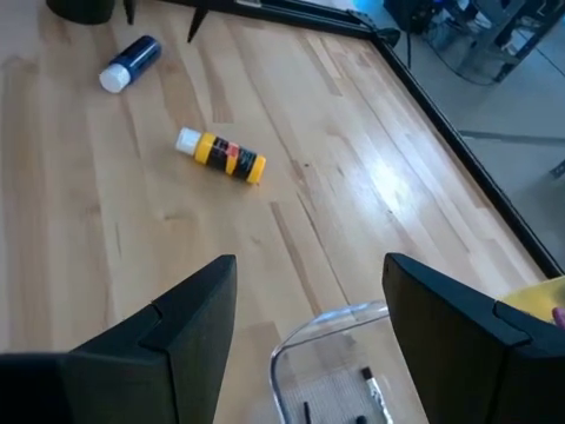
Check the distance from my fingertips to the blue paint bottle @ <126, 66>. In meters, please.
The gap is 0.436 m.

